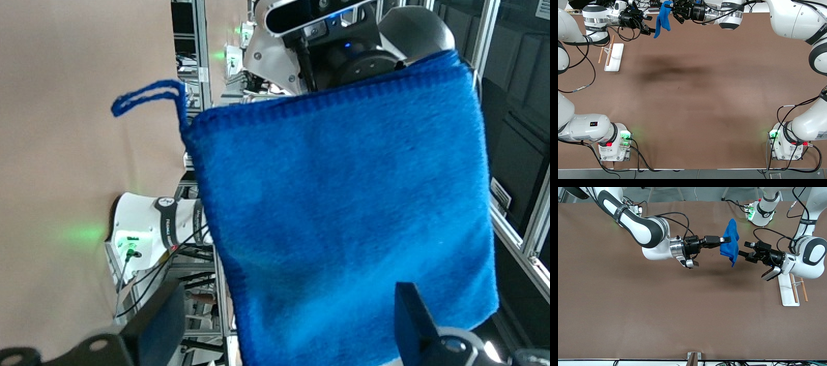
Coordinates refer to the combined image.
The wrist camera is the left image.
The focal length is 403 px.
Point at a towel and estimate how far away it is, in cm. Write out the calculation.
Location: (342, 237)
Edges: (215, 248), (484, 131)
Apparent size = √((484 − 215)² + (248 − 131)²) = 293 px
True size ≈ 11.4 cm
Depth = focal length × true size ÷ apparent size = 403 × 11.4 ÷ 293 = 15.7 cm
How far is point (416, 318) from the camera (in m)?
0.124
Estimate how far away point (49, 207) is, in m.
0.693
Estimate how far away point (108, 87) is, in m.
0.924
